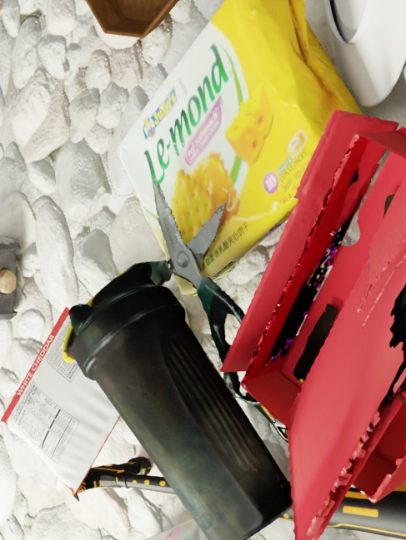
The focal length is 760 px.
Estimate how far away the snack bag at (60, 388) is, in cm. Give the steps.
Endpoints: (65, 310), (74, 489)
True size ~ 16.6 cm
Size in pixels = sqrt((74 - 65)**2 + (489 - 310)**2) = 179 px
Depth = focal length * true size / size in pixels = 760 * 16.6 / 179 = 70.5 cm
